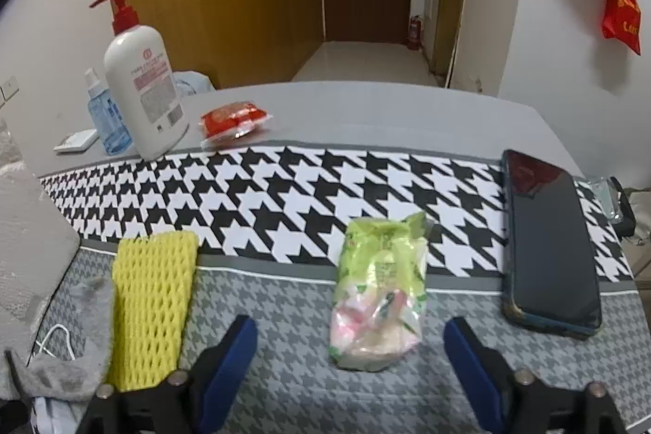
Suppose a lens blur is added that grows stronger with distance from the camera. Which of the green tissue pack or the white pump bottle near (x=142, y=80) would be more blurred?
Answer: the white pump bottle
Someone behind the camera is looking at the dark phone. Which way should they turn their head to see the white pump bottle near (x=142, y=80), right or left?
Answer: left
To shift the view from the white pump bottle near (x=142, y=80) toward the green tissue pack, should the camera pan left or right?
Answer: right
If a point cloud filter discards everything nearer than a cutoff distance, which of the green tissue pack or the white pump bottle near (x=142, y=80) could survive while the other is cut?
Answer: the white pump bottle
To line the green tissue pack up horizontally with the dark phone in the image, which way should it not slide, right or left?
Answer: left
